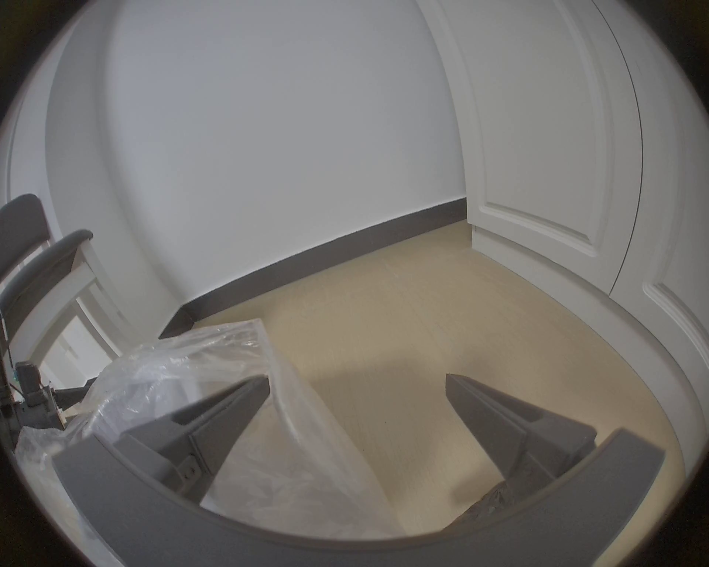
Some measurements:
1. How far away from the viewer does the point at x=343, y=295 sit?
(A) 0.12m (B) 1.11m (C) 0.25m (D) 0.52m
(D) 0.52m
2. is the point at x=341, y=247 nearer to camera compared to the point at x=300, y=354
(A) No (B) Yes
(A) No
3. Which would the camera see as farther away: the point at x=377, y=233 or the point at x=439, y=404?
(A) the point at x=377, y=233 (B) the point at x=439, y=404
(A) the point at x=377, y=233
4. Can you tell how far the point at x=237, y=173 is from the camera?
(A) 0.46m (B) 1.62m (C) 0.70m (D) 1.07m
(A) 0.46m
